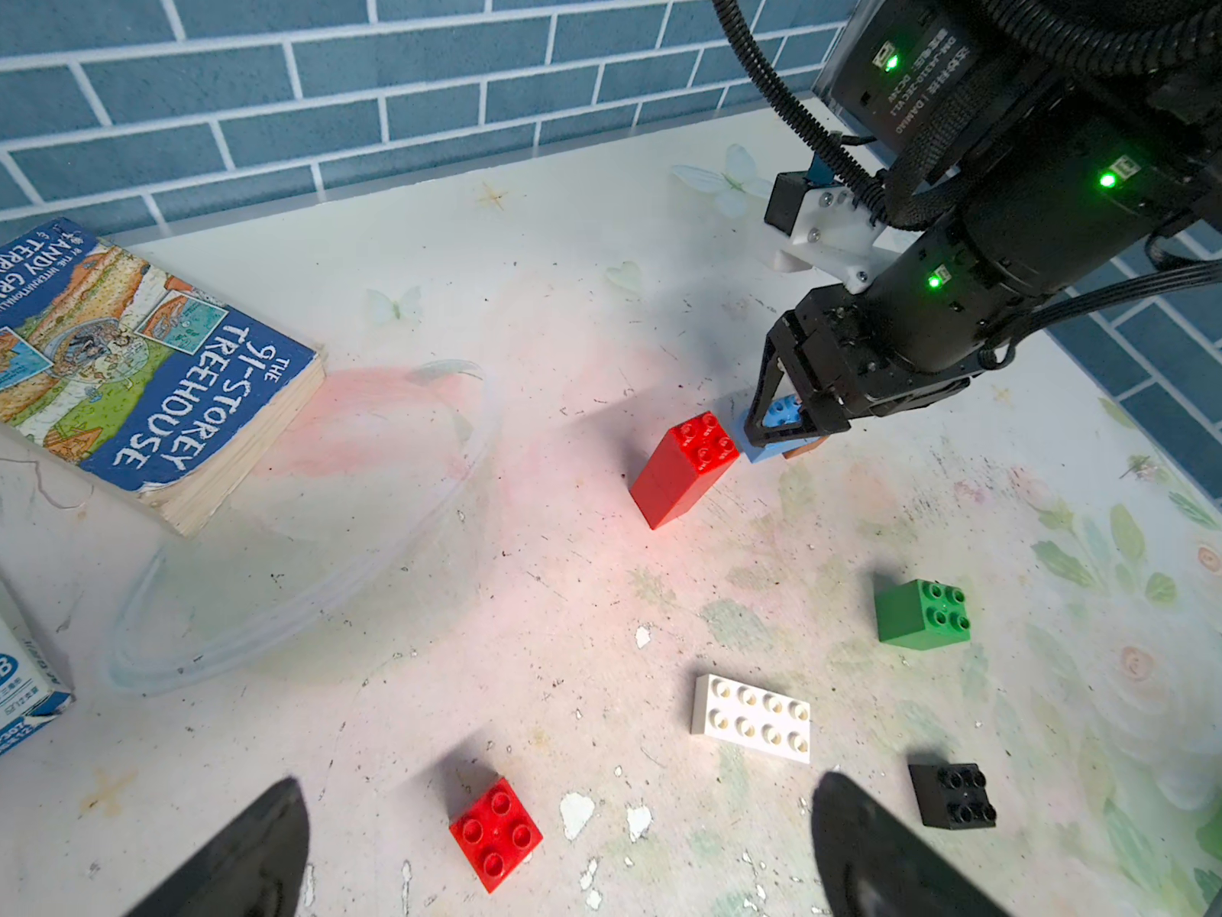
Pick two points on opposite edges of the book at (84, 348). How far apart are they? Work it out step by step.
True span ≈ 13.2 cm
Opposite edges: (30, 441), (139, 256)
Apparent span = √((139 − 30)² + (441 − 256)²) = 215 px
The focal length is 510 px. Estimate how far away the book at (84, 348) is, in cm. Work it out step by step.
Depth = focal length × true span / apparent span = 510 × 13.2 / 215 = 31.3 cm
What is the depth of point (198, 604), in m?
0.285
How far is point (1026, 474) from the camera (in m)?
0.433
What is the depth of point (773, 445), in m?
0.336
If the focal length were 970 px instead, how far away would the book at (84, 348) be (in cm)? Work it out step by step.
Depth = focal length × true span / apparent span = 970 × 13.2 / 215 = 59.6 cm
